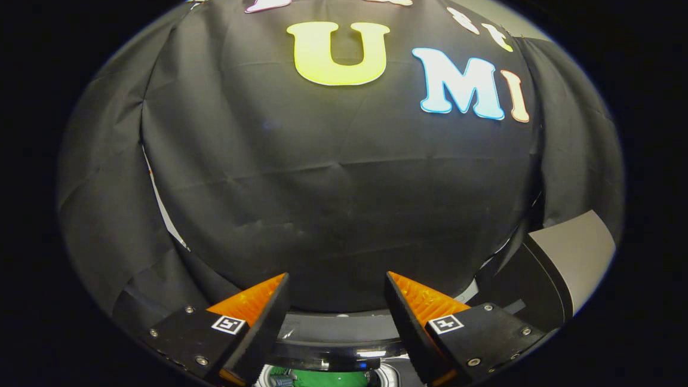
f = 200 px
1. Quick one: depth of the spot at pixel (507, 213)? (Unit: millimetres) No need to be exact.
708 mm
2. If you measured from the camera, would the spot at pixel (315, 127) or the spot at pixel (306, 257) be closer?
The spot at pixel (315, 127)
3. Quick one: depth of the spot at pixel (374, 142)? (Unit: millimetres) No need to be exact.
566 mm
4. Report the point-to-point distance between the spot at pixel (301, 221) and the spot at pixel (315, 127). (Unit: millimetres) No need to be exact.
333 mm
5. From this vantage point, how far off is the spot at pixel (469, 215)? (Unit: millimetres) No need to be exact.
685 mm
6. How far from the camera would you say the spot at pixel (347, 122) is? (Unit: millimetres) No need to be exact.
535 mm
7. How far back from the lens is the spot at pixel (301, 221)? (Unit: millimetres) No need to be exact.
610 mm
